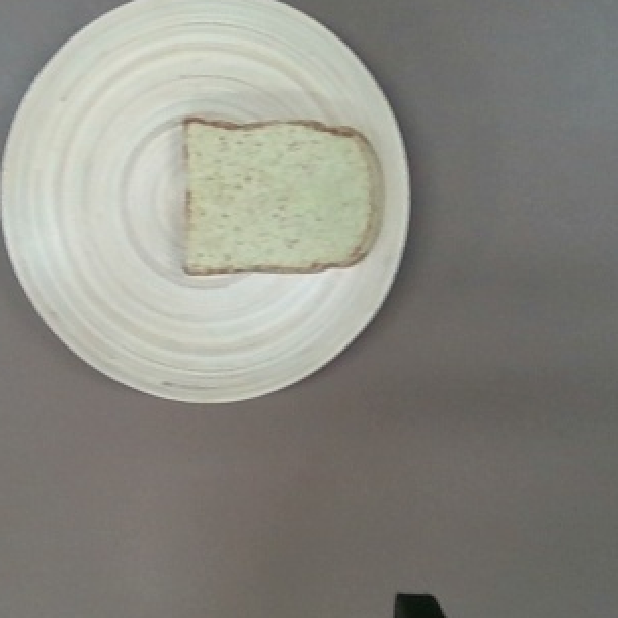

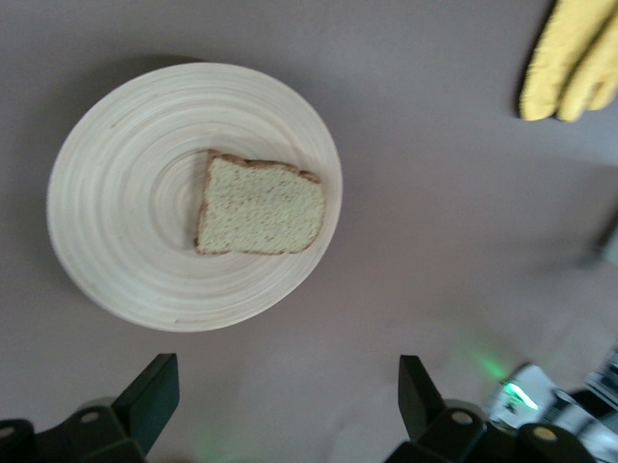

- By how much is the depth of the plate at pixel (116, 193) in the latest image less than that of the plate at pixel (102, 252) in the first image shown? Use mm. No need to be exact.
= 256
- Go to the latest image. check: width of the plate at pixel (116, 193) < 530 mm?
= yes
